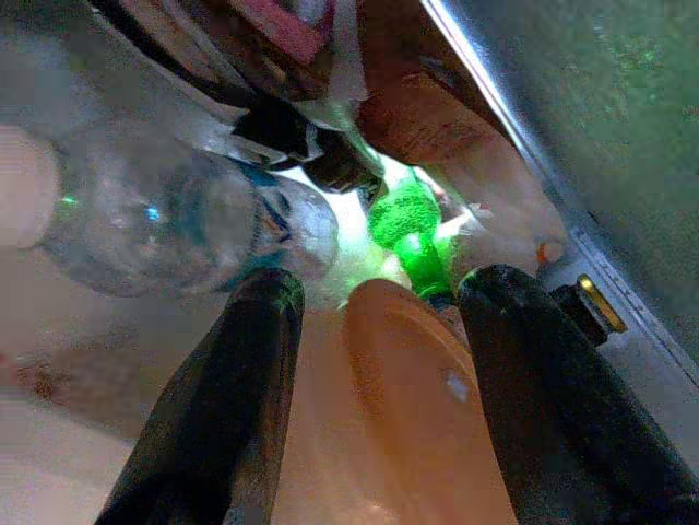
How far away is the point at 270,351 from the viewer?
6.9 cm

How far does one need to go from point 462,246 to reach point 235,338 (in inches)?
12.70

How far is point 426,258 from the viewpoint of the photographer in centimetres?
36.6

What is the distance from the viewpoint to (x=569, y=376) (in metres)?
0.063

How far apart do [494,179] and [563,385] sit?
29.7 centimetres

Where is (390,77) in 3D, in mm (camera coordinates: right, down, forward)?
(23, -112, 272)

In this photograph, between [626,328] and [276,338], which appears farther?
[626,328]

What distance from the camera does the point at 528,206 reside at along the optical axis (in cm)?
35.8

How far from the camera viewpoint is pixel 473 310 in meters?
0.096

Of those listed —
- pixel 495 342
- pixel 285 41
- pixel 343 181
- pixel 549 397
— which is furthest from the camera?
pixel 343 181

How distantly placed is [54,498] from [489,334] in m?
0.099

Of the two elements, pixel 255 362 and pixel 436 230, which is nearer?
pixel 255 362

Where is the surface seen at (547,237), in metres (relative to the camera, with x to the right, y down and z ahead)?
(0.169, -0.020, 0.385)

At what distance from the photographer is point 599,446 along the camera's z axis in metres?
0.056

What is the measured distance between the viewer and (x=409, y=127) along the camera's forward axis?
0.969ft

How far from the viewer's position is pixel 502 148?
0.303m

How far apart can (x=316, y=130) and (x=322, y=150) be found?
2.7 cm
